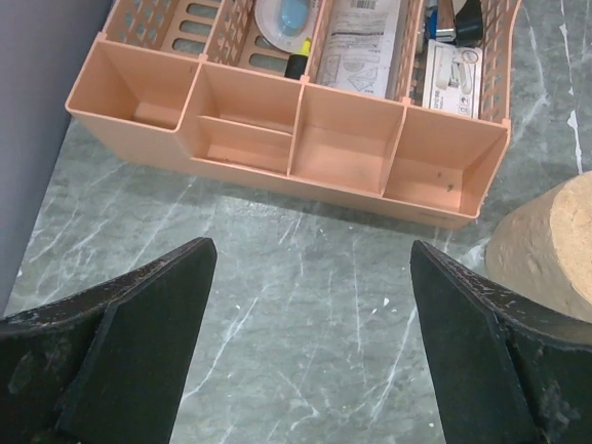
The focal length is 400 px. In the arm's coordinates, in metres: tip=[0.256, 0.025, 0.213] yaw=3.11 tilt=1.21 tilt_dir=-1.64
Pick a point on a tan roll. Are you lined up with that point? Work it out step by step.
Tan roll: at (576, 249)
Where the gripper would land if lowered straight down: (308, 302)
Error right in the image ≈ 0.171 m
Error up in the image ≈ 0.026 m
Image right, in the arm's axes = (cos(yaw), sin(yaw)) = (cos(3.11), sin(3.11)) = (-1.000, 0.032)
Image up, in the arm's axes = (-sin(yaw), cos(yaw)) = (-0.032, -1.000)
Move = error right * image right + error up * image up = 0.171 * (-1.000, 0.032) + 0.026 * (-0.032, -1.000) = (-0.172, -0.021) m
Goal = tip + move = (0.256, 0.025) + (-0.172, -0.021) = (0.084, 0.004) m
Distance to move = sqrt((-0.172)^2 + (-0.021)^2) = 0.173 m
Lined up (within 0.02 m)? 0.173 >= 0.02, so no
